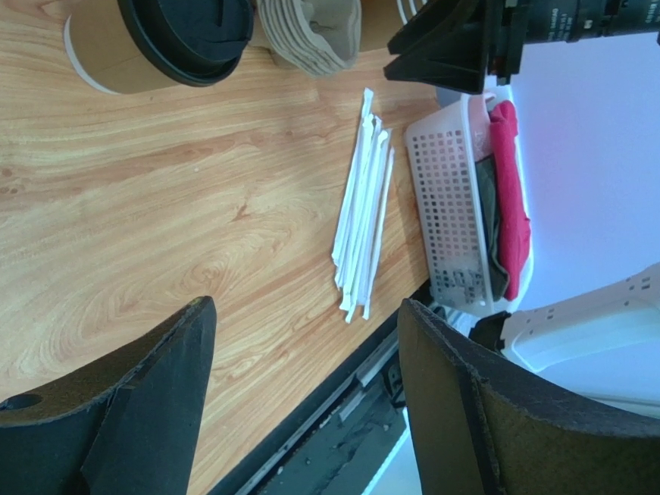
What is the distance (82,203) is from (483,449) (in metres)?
0.315

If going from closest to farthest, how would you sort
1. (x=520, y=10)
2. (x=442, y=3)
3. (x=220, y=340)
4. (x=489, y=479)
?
1. (x=489, y=479)
2. (x=520, y=10)
3. (x=442, y=3)
4. (x=220, y=340)

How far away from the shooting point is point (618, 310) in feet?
1.637

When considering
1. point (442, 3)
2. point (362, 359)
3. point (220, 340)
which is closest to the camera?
point (442, 3)

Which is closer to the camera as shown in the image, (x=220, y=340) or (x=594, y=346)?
(x=220, y=340)

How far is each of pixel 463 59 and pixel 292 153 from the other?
0.637 ft

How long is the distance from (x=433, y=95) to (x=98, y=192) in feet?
2.030

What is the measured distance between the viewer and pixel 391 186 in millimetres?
678

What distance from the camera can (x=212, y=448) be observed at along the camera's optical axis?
403 millimetres

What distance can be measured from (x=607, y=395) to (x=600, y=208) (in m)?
0.346

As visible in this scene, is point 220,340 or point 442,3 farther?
point 220,340

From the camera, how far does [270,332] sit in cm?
46.7

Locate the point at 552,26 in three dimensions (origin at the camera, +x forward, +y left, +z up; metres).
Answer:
(0.345, -0.153, 0.153)

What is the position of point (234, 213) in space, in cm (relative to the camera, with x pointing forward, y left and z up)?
(43.6, 8.6, 3.0)

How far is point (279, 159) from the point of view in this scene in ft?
1.603

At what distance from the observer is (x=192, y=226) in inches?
15.59

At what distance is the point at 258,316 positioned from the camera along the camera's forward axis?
454mm

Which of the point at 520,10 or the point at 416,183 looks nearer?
the point at 520,10

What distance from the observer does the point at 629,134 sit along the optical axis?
2.489 feet

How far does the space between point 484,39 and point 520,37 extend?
0.024 metres

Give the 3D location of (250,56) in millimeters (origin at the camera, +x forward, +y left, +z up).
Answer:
(461, 76, 180)

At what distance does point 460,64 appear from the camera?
0.386 m

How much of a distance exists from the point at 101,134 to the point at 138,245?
0.082 metres
